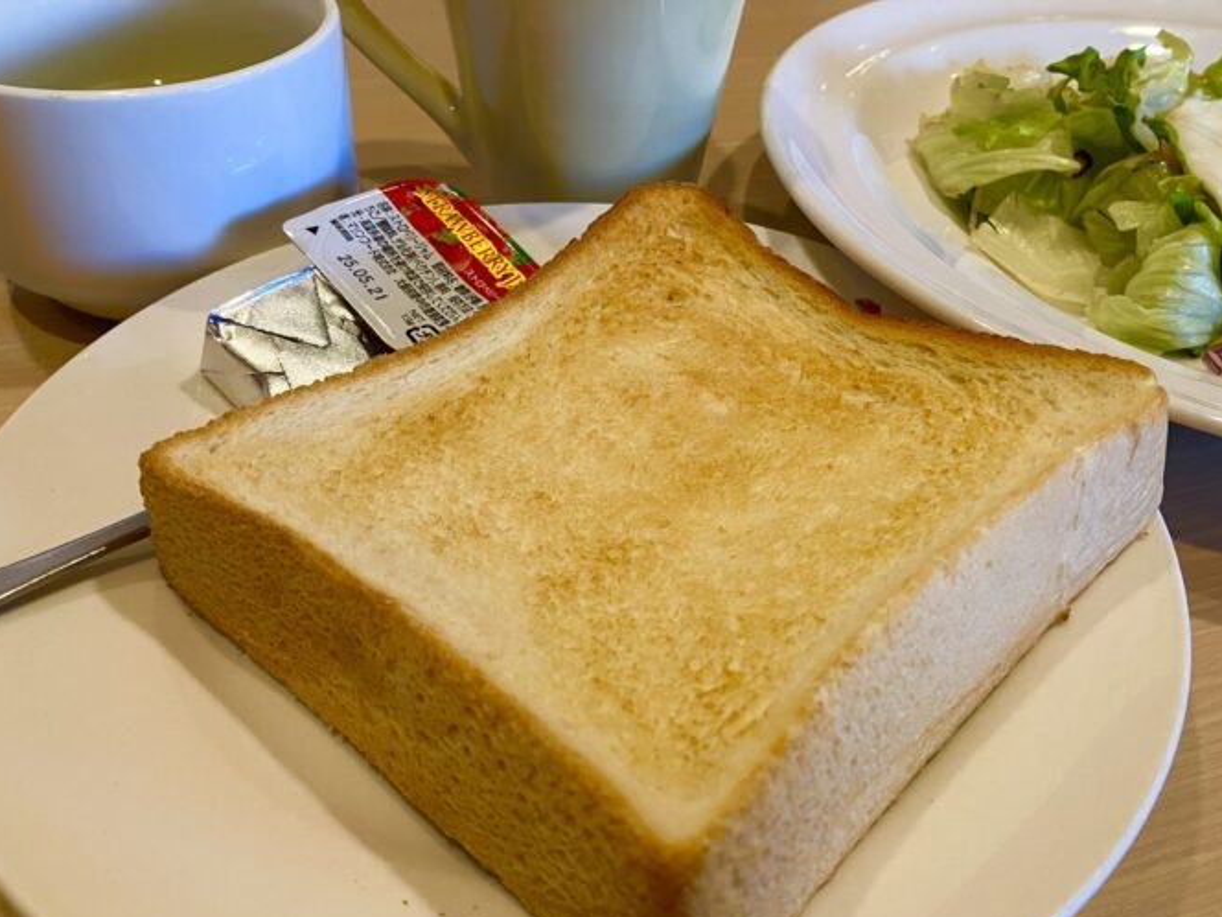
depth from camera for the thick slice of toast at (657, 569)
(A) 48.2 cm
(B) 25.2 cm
B
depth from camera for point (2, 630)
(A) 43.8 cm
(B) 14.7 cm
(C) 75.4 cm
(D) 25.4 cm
D
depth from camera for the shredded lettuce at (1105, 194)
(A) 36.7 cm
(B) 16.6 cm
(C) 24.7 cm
A
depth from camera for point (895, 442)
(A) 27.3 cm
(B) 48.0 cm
A
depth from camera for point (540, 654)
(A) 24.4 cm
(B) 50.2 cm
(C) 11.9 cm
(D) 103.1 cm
A
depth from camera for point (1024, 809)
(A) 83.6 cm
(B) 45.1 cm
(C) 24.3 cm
C
